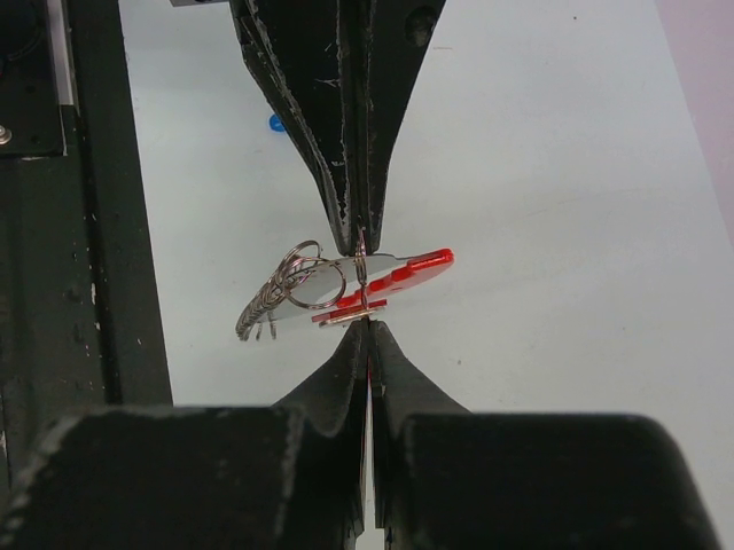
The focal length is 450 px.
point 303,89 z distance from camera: 0.111 m
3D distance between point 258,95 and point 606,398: 0.459 m
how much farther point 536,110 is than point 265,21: 0.420 m
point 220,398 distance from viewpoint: 0.348 m
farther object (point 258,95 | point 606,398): point 606,398
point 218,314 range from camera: 0.359 m
